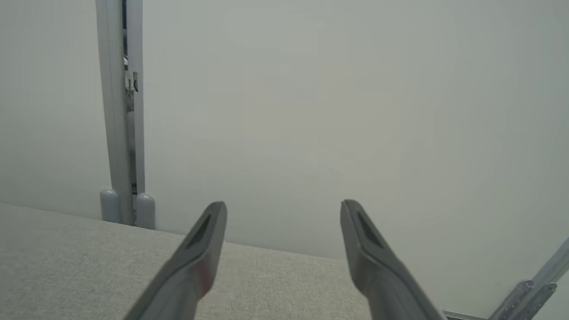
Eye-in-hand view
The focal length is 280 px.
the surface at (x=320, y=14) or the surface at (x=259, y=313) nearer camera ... surface at (x=259, y=313)
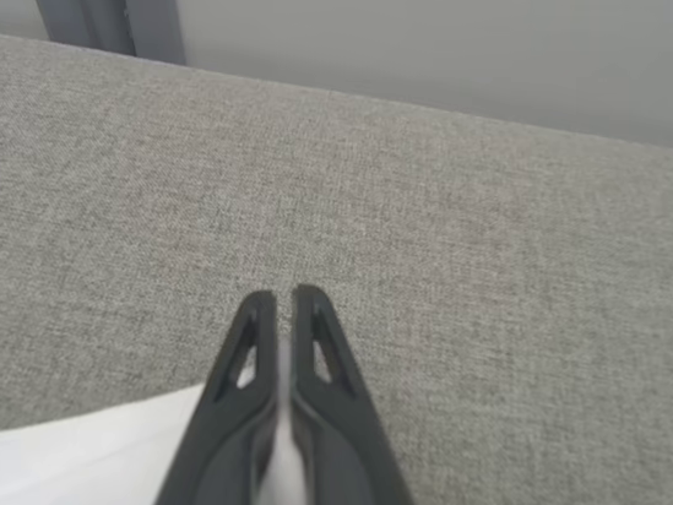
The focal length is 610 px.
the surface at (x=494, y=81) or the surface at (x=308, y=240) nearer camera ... surface at (x=308, y=240)
